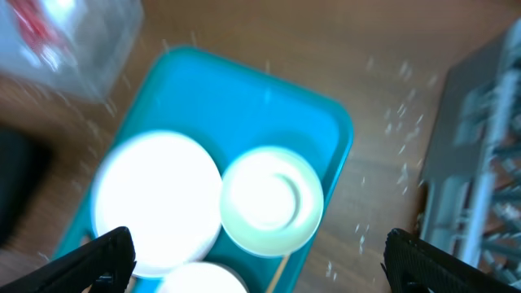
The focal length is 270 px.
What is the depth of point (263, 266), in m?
0.33
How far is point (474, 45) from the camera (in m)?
0.34
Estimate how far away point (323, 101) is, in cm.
34.3
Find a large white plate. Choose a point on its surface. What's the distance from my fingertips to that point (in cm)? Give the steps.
Where the fingertips would meet: at (257, 242), depth ~ 9.5 cm
Large white plate: at (156, 186), depth ~ 36.4 cm
Forward = object depth - fingertip depth = 36.4 - 9.5 = 26.9 cm
Right of the fingertips ~ -14.0 cm
Down from the fingertips ~ 2.2 cm
Straight-line distance = sqrt(forward**2 + right**2 + down**2) = sqrt(26.9**2 + (-14.0)**2 + 2.2**2) = 30.4 cm
